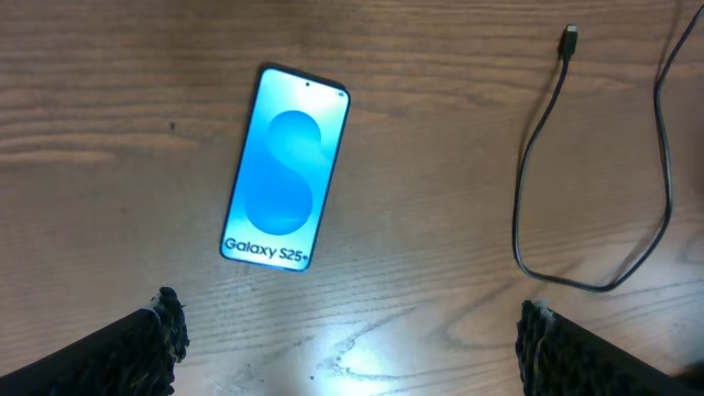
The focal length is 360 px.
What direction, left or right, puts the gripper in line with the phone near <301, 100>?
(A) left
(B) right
(A)
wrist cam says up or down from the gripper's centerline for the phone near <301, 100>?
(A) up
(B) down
(A)
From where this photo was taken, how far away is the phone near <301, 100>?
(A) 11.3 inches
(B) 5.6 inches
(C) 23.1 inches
(A)
